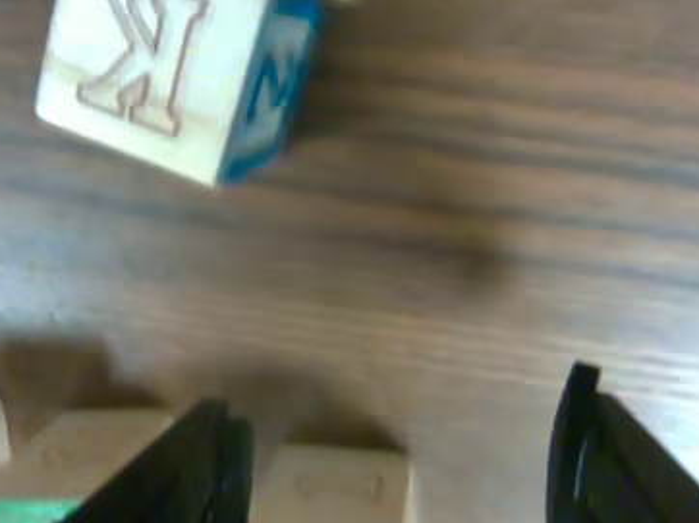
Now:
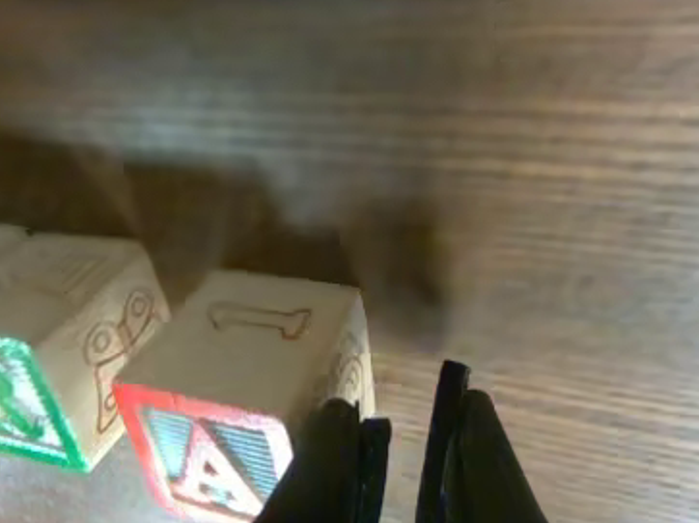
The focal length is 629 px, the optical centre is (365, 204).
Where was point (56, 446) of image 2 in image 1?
out of view
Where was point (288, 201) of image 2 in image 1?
[344, 402]
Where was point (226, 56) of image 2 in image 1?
[319, 287]
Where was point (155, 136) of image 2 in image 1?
[235, 338]
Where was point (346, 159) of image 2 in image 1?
[402, 373]
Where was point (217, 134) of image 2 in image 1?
[294, 343]
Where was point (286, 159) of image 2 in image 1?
[351, 368]
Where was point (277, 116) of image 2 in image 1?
[351, 335]
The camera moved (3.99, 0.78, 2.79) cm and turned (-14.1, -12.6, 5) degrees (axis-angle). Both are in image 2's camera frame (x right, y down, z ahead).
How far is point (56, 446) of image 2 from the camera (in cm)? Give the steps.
Match in image 1: out of view, so can't triangulate
Estimated depth ≈ 10.5 cm
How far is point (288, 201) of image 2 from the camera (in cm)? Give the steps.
Match in image 1: (344, 402)
Lens distortion: small
Without the rotation = (344, 402) rotated by (14.1, 12.6, -5) degrees = (492, 238)
Shift in x = 492 - 288 = 204 px
Pixels from centre = 492 - 365 = 127 px
Depth = (focal length * move right - pixels from centre * move ahead) / shift = (629 * 3.99 - 127 * 2.79) / 204 = (2509.71 - 354.33) / 204 = 2155.38 / 204 = 10.6 cm
